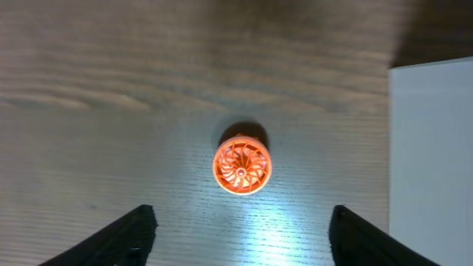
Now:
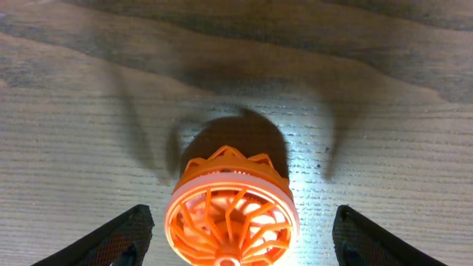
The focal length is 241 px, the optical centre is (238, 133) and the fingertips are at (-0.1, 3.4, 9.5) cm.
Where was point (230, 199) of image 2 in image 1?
[242, 148]
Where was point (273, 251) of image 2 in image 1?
[261, 176]
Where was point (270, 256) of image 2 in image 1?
[259, 178]
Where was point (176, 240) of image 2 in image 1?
[217, 172]
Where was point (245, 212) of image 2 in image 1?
[248, 154]
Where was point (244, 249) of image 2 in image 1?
[248, 166]
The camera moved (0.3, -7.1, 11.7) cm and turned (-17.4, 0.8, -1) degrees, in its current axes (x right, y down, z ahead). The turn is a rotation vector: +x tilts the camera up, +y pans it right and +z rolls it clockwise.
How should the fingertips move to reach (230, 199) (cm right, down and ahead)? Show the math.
Match in image 1: (242, 148)
Lens distortion: small
Corrected for the turn = (242, 148) rotated by (17.4, -0.8, 1) degrees = (239, 74)
Parallax in y = 74 - 199 = -125 px
Pixels from centre = 74 - 133 = -59 px
Depth = (focal length · move down - pixels from centre · move ahead) / parallax = (241 · (-7.1) - (-59) · 11.7) / (-125) = (-1711.1 - (-690.3)) / (-125) = -1020.8 / (-125) = 8.2 cm
Right of the camera = (x - centre x) · depth / focal length = (230 - 238) · 8.2 / 241 = -0.3 cm
Down from the camera = (y - centre y) · depth / focal length = (199 - 133) · 8.2 / 241 = 2.2 cm
From the fingertips = (right, down, depth) - fingertips = (-0.3, 2.2, 8.2) - (-0.1, 3.4, 9.5) = (-0.2, -1.2, -1.3) cm
Is that point where the fingertips would close? maybe
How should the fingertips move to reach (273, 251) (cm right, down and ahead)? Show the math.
Match in image 1: (261, 176)
Lens distortion: small
Corrected for the turn = (261, 176) rotated by (17.4, -0.8, 1) degrees = (257, 103)
Parallax in y = 103 - 251 = -148 px
Pixels from centre = 103 - 133 = -30 px
Depth = (focal length · move down - pixels from centre · move ahead) / parallax = (241 · (-7.1) - (-30) · 11.7) / (-148) = (-1711.1 - (-351)) / (-148) = -1360.1 / (-148) = 9.2 cm
Right of the camera = (x - centre x) · depth / focal length = (273 - 238) · 9.2 / 241 = 1.3 cm
Down from the camera = (y - centre y) · depth / focal length = (251 - 133) · 9.2 / 241 = 4.5 cm
From the fingertips = (right, down, depth) - fingertips = (1.3, 4.5, 9.2) - (-0.1, 3.4, 9.5) = (1.4, 1.1, -0.3) cm
Is that point where the fingertips would close? yes
